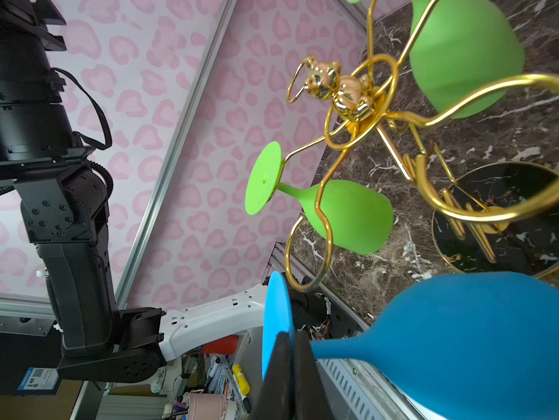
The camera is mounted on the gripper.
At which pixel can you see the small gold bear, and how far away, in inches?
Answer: column 334, row 87, 6.1 inches
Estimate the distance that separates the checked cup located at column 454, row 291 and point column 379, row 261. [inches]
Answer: Not in view.
